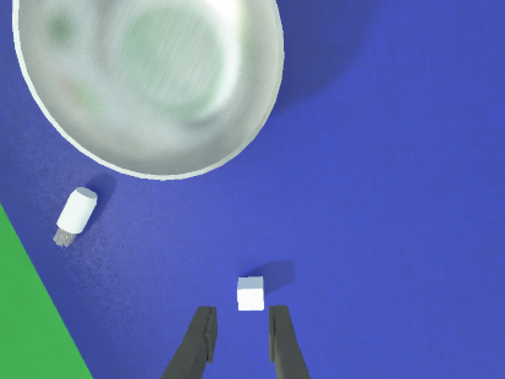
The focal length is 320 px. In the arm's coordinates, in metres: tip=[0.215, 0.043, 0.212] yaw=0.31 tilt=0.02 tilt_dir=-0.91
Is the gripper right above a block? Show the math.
Block: at (251, 294)
Where the gripper would land: (252, 208)
Offset right in the image ≈ -0.002 m
Offset up in the image ≈ -0.068 m
Image right, in the arm's axes = (cos(yaw), sin(yaw)) = (cos(0.31), sin(0.31)) = (0.952, 0.305)
Image up, in the arm's axes = (-sin(yaw), cos(yaw)) = (-0.305, 0.952)
Move = offset right · image right + offset up · image up = -0.002 · (0.952, 0.305) + (-0.068) · (-0.305, 0.952) = (0.019, -0.065) m
Goal = tip + move = (0.215, 0.043) + (0.019, -0.065) = (0.234, -0.022) m
Distance to move = √(0.019² + (-0.065)²) = 0.068 m
Lined up (within 0.02 m)? 0.068 ≥ 0.02, so no
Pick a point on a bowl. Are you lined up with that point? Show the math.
Bowl: at (151, 55)
Where the gripper would land: (252, 208)
Offset right in the image ≈ -0.066 m
Offset up in the image ≈ 0.112 m
Image right, in the arm's axes = (cos(yaw), sin(yaw)) = (cos(0.31), sin(0.31)) = (0.952, 0.305)
Image up, in the arm's axes = (-sin(yaw), cos(yaw)) = (-0.305, 0.952)
Move = offset right · image right + offset up · image up = -0.066 · (0.952, 0.305) + 0.112 · (-0.305, 0.952) = (-0.097, 0.086) m
Goal = tip + move = (0.215, 0.043) + (-0.097, 0.086) = (0.118, 0.129) m
Distance to move = √((-0.097)² + 0.086²) = 0.130 m
Lined up (within 0.02 m)? 0.130 ≥ 0.02, so no
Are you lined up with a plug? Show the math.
Plug: at (75, 215)
Where the gripper would land: (252, 208)
Offset right in the image ≈ -0.132 m
Offset up in the image ≈ 0.001 m
Image right, in the arm's axes = (cos(yaw), sin(yaw)) = (cos(0.31), sin(0.31)) = (0.952, 0.305)
Image up, in the arm's axes = (-sin(yaw), cos(yaw)) = (-0.305, 0.952)
Move = offset right · image right + offset up · image up = -0.132 · (0.952, 0.305) + 0.001 · (-0.305, 0.952) = (-0.126, -0.039) m
Goal = tip + move = (0.215, 0.043) + (-0.126, -0.039) = (0.089, 0.004) m
Distance to move = √((-0.126)² + (-0.039)²) = 0.132 m
Lined up (within 0.02 m)? 0.132 ≥ 0.02, so no
